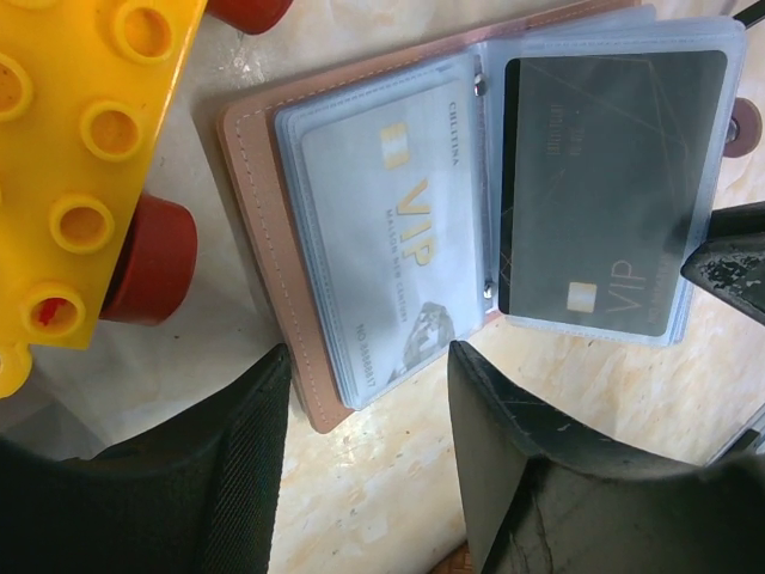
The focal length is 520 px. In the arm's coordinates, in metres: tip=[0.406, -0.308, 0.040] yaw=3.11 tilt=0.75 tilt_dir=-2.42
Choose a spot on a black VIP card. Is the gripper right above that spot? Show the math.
Black VIP card: pixel (609, 114)
Where the gripper would land: (357, 342)
Offset right in the picture ~ 0.062 m
Offset up in the picture ~ 0.065 m
Picture right, in the arm's axes = (cos(yaw), sin(yaw)) = (cos(3.11), sin(3.11)) = (-1.000, 0.032)
Picture up, in the arm's axes = (-sin(yaw), cos(yaw)) = (-0.032, -1.000)
Move = offset right * picture right + offset up * picture up = 0.062 * (-1.000, 0.032) + 0.065 * (-0.032, -1.000) = (-0.064, -0.063) m
Target = tip + move = (0.406, -0.308) + (-0.064, -0.063) = (0.342, -0.371) m
Distance to move = sqrt((-0.064)**2 + (-0.063)**2) = 0.090 m
Lined up (within 0.02 m)? 0.090 >= 0.02, so no
